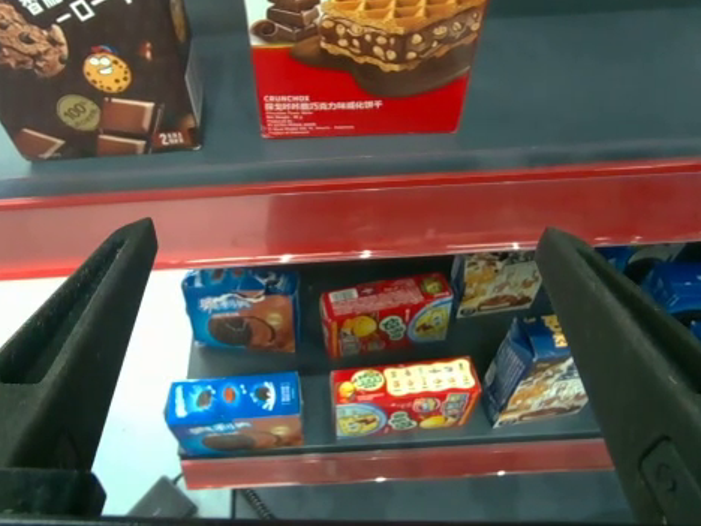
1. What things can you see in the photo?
I can see snack boxes in several colours, grey shelves with red front edges, two black gripper fingers and a dark cable near the bottom.
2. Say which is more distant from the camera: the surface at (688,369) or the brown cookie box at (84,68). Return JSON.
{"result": "brown cookie box at (84,68)"}
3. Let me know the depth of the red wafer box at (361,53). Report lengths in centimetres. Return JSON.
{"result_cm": 20.0}
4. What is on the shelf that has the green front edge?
No shelf here has a green front edge; the front edges are red, and the shelves hold snack boxes.
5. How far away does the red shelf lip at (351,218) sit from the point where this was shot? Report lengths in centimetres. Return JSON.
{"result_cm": 22.8}
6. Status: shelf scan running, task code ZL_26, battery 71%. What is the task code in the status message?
The task code is ZL_26.
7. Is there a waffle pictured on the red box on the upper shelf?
Yes, a waffle is pictured on that box.
